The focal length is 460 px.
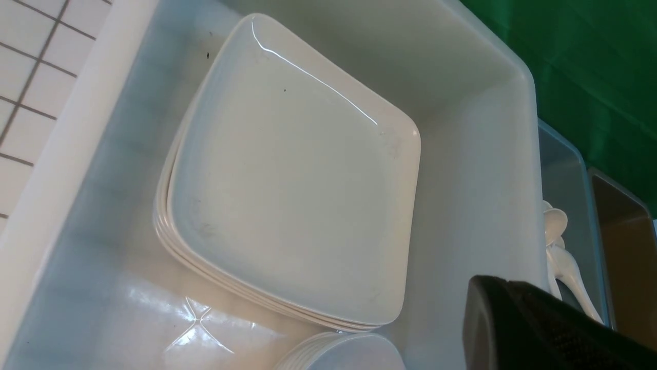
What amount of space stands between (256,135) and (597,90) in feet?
1.399

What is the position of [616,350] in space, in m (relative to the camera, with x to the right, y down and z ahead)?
(0.053, 0.029, 0.086)

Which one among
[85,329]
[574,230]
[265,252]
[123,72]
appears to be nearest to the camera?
[123,72]

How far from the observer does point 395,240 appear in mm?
455

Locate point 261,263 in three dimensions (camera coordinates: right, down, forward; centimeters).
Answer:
(-5.5, 5.8, 37.1)

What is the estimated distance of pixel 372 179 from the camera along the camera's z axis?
1.569 feet

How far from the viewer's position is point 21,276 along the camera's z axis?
0.651ft

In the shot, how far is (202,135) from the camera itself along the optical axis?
14.65 inches

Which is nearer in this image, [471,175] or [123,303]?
[123,303]

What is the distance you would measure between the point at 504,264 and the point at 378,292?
4.71 inches

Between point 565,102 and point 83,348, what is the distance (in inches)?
23.07

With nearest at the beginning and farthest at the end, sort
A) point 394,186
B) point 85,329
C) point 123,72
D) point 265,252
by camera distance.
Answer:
point 123,72
point 85,329
point 265,252
point 394,186

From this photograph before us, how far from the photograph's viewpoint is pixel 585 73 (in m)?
0.545

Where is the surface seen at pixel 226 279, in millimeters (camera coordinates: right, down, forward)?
(-76, 65, 341)

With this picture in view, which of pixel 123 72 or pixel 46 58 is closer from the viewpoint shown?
pixel 123 72

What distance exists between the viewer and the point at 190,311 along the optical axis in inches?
14.20

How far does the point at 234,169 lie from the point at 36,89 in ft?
0.502

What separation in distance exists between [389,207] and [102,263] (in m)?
0.266

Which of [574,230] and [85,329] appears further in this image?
[574,230]

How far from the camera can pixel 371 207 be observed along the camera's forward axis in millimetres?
465

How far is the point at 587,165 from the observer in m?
0.715

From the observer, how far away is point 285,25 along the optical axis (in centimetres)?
48.0

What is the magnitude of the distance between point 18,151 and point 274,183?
18.9 cm
